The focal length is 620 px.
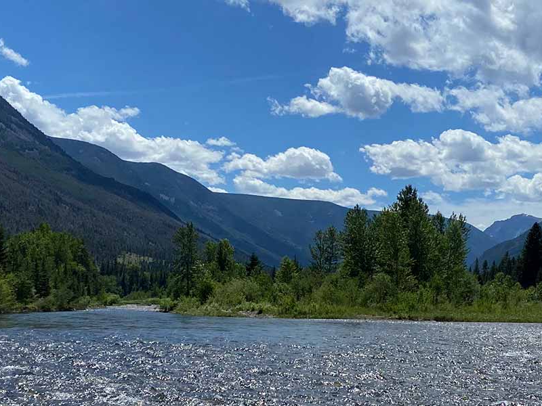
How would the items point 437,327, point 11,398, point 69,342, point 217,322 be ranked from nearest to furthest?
point 11,398
point 69,342
point 437,327
point 217,322

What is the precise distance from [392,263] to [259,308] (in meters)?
17.7

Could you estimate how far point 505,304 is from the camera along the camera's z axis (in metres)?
69.9

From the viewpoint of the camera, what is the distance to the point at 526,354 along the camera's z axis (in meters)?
27.5

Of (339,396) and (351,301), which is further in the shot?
(351,301)

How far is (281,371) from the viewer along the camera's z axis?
2271 cm

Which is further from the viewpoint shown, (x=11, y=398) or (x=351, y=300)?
(x=351, y=300)

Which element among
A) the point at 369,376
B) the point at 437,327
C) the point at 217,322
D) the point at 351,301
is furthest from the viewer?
the point at 351,301

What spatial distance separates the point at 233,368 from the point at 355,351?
8.23m

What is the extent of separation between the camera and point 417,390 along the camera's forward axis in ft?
60.7

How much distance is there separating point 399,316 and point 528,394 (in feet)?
156

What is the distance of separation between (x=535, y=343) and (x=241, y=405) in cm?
2329

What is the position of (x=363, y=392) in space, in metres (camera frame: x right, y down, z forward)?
(2.76, 5.65, 18.19)

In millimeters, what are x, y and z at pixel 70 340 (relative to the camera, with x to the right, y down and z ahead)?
(-11389, 7893, 36139)

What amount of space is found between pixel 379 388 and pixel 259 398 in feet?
13.1

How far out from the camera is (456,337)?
3751 centimetres

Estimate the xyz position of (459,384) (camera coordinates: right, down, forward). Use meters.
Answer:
(6.03, 5.82, 19.39)

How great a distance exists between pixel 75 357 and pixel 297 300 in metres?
51.5

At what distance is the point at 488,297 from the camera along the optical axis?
70.7m

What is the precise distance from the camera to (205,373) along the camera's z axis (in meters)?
22.3

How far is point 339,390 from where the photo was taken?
61.2 ft

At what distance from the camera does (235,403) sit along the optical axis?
16549mm
